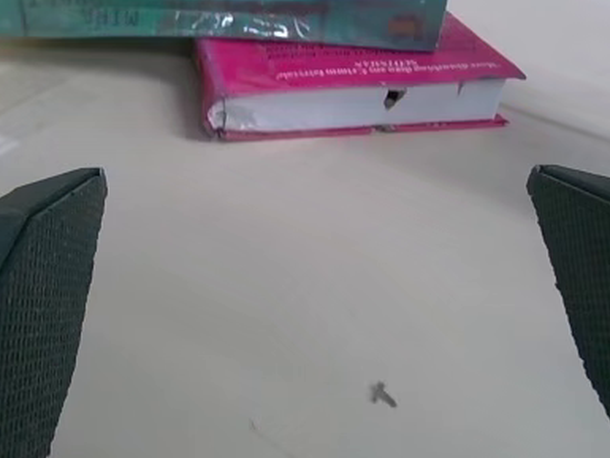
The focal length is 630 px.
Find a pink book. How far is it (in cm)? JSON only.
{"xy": [266, 89], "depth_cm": 27.9}
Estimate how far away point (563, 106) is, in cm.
34.5
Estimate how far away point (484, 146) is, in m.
0.302
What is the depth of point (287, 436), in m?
0.160
